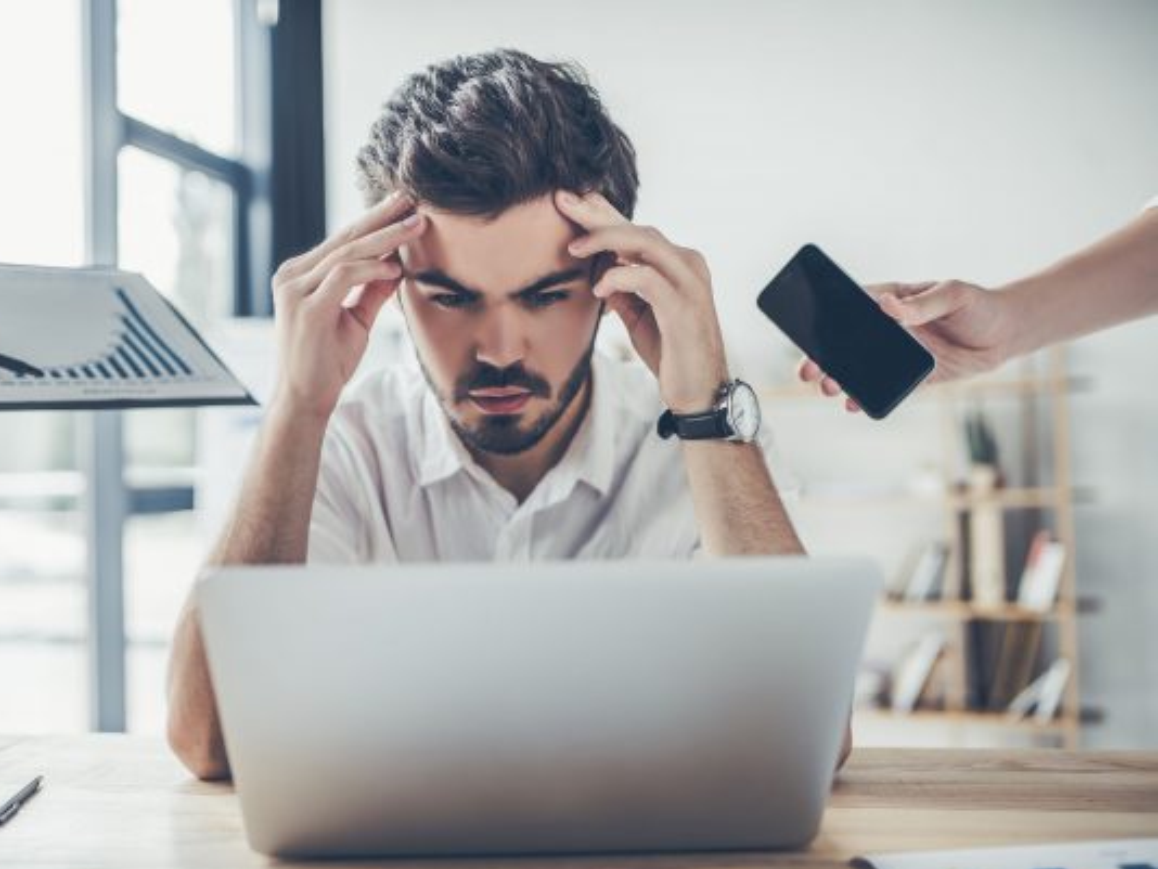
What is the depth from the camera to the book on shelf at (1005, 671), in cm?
345.3
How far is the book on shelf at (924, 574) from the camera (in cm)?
348.6
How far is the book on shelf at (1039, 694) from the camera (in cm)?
335.5
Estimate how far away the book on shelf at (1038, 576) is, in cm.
331.8
